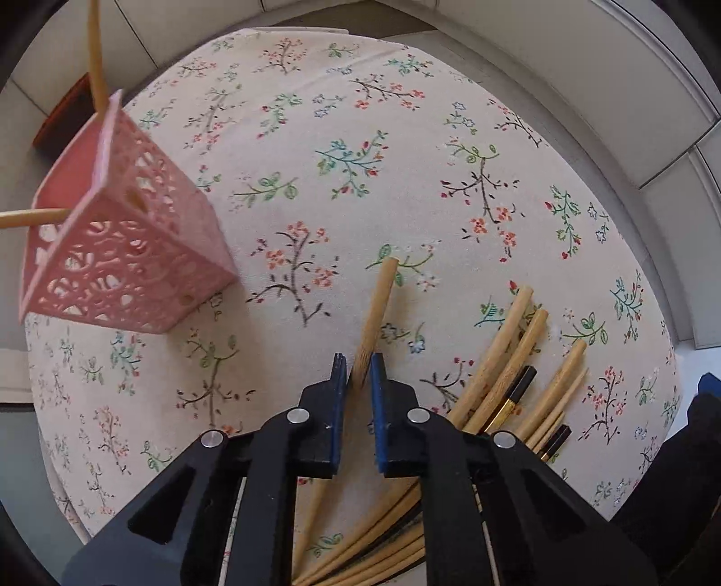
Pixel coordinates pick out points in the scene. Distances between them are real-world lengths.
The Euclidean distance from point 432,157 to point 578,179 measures 4.7 in.
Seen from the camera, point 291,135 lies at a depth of 6.3 in.
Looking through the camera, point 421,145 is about 6.0 in away.
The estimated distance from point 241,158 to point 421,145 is 4.6 in.
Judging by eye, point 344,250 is 5.6 in from the camera.
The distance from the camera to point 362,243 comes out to 5.6 in.
